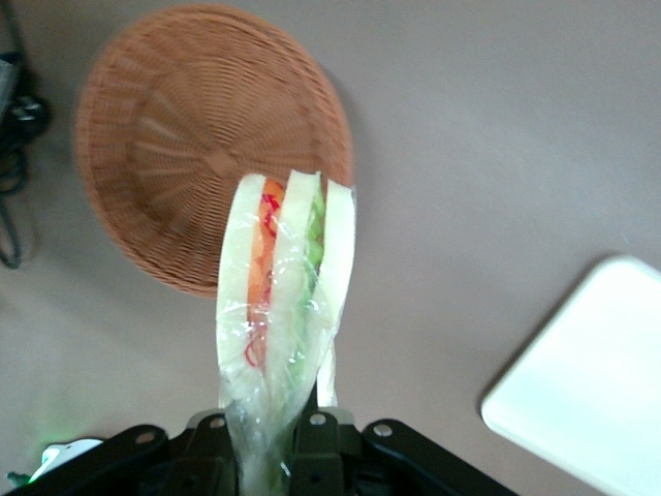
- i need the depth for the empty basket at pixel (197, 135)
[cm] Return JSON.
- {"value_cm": 44.6}
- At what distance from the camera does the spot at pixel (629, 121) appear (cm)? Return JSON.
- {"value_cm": 40.4}
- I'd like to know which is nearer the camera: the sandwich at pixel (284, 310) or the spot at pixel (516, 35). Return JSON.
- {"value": "sandwich at pixel (284, 310)"}
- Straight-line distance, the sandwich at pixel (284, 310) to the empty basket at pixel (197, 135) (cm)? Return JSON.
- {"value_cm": 36.9}
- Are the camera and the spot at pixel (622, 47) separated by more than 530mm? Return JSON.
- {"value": false}
